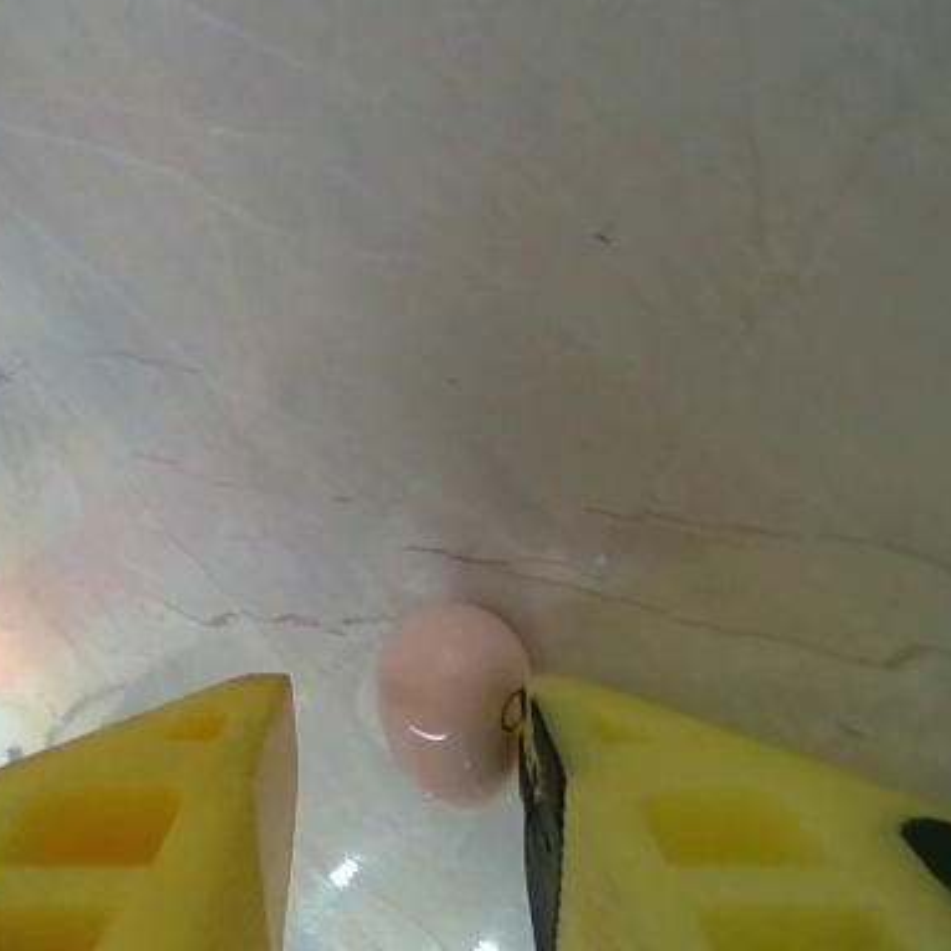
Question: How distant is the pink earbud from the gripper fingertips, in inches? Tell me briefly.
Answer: Estimated at 0.2 inches.

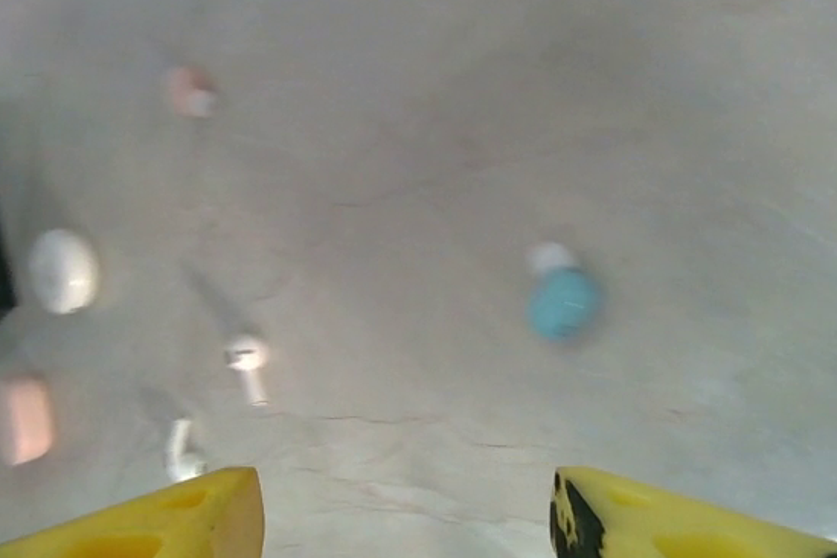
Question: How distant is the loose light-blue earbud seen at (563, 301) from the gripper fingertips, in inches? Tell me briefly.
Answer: Estimated at 3.7 inches.

